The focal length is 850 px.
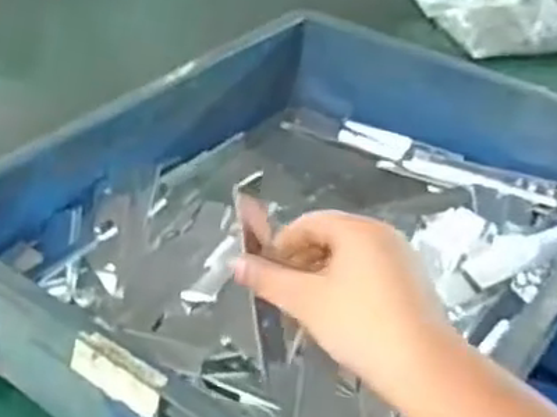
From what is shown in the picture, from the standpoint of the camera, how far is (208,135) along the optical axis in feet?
3.156

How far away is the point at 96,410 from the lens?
0.617m

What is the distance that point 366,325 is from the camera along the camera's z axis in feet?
1.662

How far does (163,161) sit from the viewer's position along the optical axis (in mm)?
915

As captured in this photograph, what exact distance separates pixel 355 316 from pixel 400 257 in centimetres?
4.2

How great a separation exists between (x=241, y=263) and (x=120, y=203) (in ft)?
0.843

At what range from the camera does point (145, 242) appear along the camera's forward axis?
0.759 m

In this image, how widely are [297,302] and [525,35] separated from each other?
103.8cm

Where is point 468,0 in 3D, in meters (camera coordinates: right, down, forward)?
(0.306, -0.345, 1.473)

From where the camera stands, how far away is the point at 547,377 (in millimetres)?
1482

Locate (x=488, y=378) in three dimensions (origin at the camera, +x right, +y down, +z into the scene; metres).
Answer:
(0.107, 0.089, 0.477)

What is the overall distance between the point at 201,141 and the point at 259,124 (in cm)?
10.6

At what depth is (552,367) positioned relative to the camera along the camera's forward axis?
1.473 meters

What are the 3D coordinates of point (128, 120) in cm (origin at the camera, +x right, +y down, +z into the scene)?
(-14.2, -8.4, 80.2)

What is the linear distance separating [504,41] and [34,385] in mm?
1042

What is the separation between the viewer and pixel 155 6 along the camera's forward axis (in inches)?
89.10

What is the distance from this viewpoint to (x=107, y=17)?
209.5cm

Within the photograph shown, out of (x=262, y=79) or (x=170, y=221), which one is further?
(x=262, y=79)

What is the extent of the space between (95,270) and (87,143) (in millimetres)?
135
